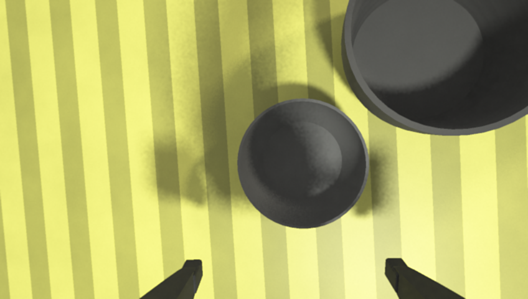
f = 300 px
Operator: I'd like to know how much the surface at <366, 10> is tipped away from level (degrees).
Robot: ~74 deg
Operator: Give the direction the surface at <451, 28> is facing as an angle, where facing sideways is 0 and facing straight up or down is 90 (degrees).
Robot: ~90 deg
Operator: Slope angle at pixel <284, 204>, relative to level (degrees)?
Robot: ~54 deg
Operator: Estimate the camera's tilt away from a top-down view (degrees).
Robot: ~9 deg
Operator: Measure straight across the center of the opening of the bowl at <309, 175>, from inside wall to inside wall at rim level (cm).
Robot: ~8.0 centimetres
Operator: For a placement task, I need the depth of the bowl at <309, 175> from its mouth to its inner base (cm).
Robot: ~2.7 centimetres
